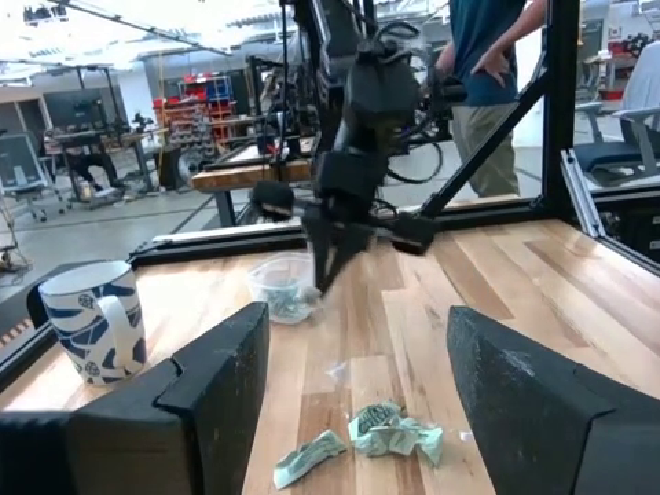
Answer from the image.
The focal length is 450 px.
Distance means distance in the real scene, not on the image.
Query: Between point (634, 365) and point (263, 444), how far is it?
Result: I get 12.2 inches.
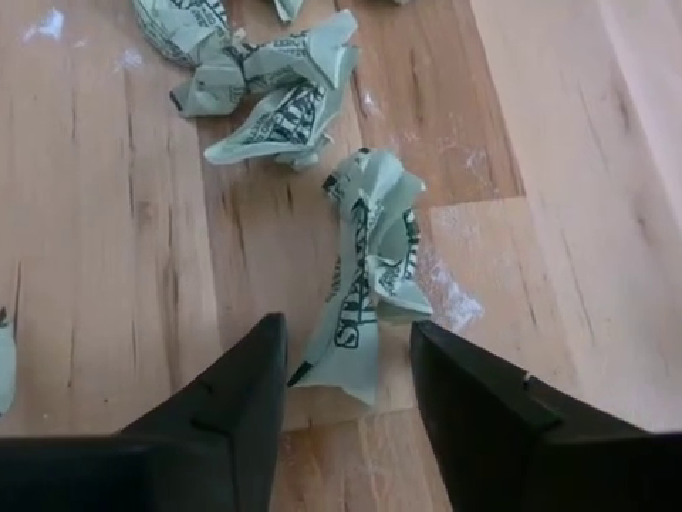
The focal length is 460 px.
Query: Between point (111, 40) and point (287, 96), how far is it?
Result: I get 2.1 inches.
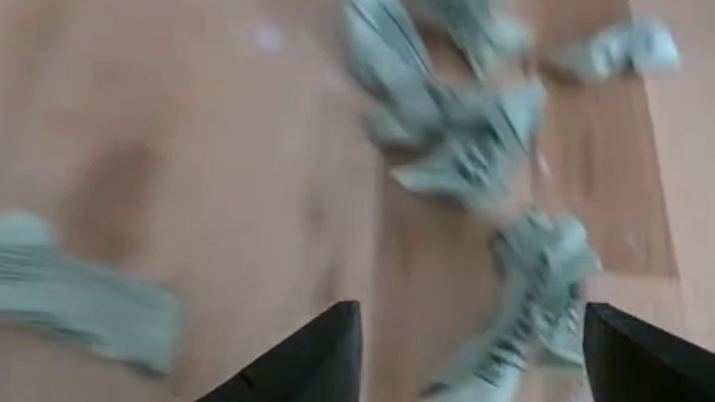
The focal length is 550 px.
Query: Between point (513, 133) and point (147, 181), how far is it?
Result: I get 3.6 inches.
